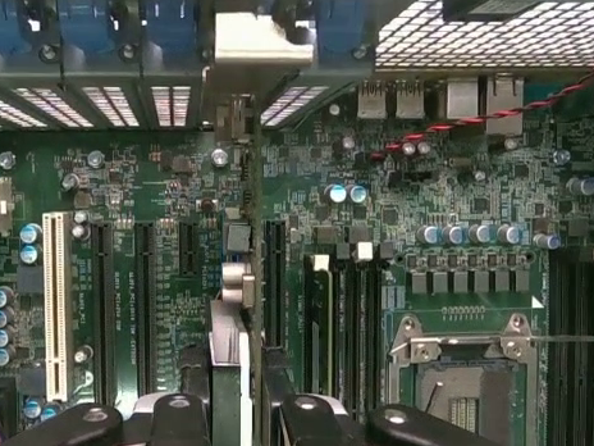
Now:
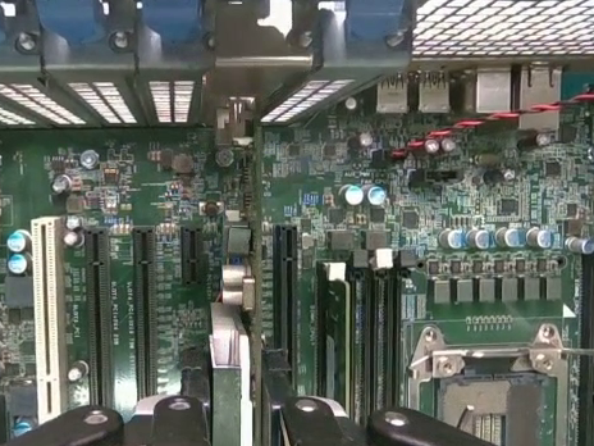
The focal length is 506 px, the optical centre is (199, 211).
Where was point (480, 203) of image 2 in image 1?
[455, 202]
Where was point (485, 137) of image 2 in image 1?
[459, 142]
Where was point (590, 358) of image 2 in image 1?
[557, 344]
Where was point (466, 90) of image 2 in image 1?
[439, 98]
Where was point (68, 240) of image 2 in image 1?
[76, 233]
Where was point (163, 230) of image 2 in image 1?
[162, 224]
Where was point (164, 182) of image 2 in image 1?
[164, 181]
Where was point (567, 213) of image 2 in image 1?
[535, 212]
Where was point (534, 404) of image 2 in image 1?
[506, 389]
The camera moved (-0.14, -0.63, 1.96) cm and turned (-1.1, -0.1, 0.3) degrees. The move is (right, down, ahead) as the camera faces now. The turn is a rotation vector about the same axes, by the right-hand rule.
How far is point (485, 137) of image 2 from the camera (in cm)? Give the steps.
In image 1: (459, 142)
Lens distortion: small
With the camera's turn undone = (459, 142) rotated by (1.1, 0.1, -0.3) degrees = (460, 131)
Shift in x = 460 - 485 = -25 px
Pixels from centre = 460 - 199 = 261 px
Depth = (focal length * move right - pixels from centre * move ahead) / shift = (506 * (-0.14) - 261 * 1.96) / (-25) = (-70.84 - 511.56) / (-25) = -582.4 / (-25) = 23.3 cm
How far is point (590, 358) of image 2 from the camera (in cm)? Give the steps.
In image 1: (557, 344)
Lens distortion: too large to triangulate
Depth: about 22.7 cm
